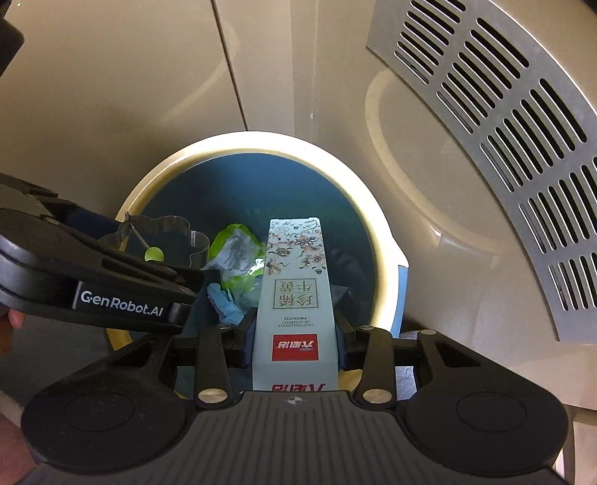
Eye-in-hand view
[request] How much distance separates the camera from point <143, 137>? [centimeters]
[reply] 24.5cm
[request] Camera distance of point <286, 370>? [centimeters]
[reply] 10.8cm
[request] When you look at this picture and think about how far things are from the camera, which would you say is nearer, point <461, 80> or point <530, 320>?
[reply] point <461, 80>
